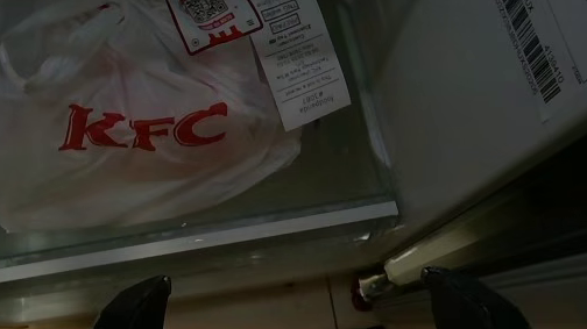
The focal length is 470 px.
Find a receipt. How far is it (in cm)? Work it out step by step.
Pixel: (267, 26)
Opposite edges: (251, 38), (320, 12)
Size in the image = √((320 − 251)² + (38 − 12)²) = 74 px
Real size ≈ 5.1 cm
Distance = focal length × real size / size in the image = 470 × 5.1 / 74 = 32.4 cm
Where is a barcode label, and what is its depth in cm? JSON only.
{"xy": [536, 14], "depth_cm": 16.0}
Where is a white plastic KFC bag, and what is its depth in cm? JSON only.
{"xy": [117, 119], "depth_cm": 30.4}
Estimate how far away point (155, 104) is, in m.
0.305
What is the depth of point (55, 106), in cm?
29.6
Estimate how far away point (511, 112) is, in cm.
18.7
